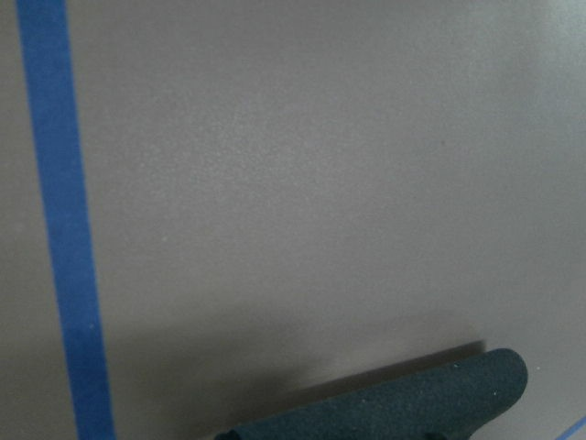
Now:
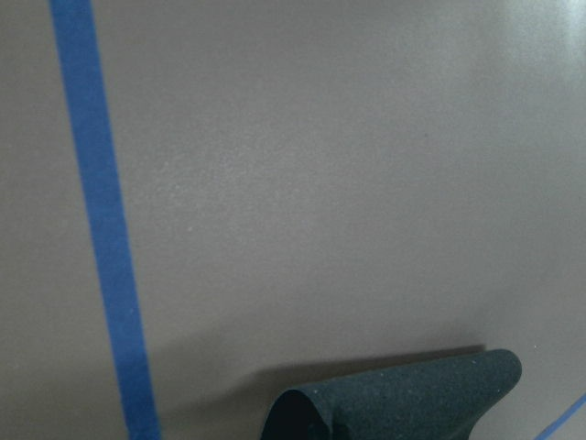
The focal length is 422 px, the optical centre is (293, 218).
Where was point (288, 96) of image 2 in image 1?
[289, 94]
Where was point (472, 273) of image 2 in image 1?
[478, 291]
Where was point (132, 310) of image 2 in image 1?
[94, 323]
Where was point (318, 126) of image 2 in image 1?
[320, 129]
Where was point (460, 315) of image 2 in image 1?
[459, 334]
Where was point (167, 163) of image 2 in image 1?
[141, 165]
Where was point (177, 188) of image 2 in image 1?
[152, 193]
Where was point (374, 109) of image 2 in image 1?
[386, 112]
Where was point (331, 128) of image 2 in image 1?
[336, 132]
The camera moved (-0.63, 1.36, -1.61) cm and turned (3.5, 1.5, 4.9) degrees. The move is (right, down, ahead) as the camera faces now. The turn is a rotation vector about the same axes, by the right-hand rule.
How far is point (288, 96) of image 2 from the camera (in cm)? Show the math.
Same point in image 1: (289, 94)
Lens distortion: small
With the camera's turn undone = (289, 94) rotated by (-3.5, -1.5, -4.9) degrees = (269, 123)
Parallax in y = 123 - 96 = 27 px
Pixels from centre = 123 - 218 = -95 px
Depth = (focal length * move down - pixels from centre * move ahead) / parallax = (422 * 1.36 - (-95) * (-1.61)) / 27 = (573.92 - 152.95) / 27 = 420.97 / 27 = 15.6 cm
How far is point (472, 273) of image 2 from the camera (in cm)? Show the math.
Same point in image 1: (478, 291)
Lens distortion: small
With the camera's turn undone = (478, 291) rotated by (-3.5, -1.5, -4.9) degrees = (474, 301)
Parallax in y = 301 - 273 = 28 px
Pixels from centre = 301 - 218 = 83 px
Depth = (focal length * move down - pixels from centre * move ahead) / parallax = (422 * 1.36 - 83 * (-1.61)) / 28 = (573.92 - (-133.63)) / 28 = 707.55 / 28 = 25.3 cm
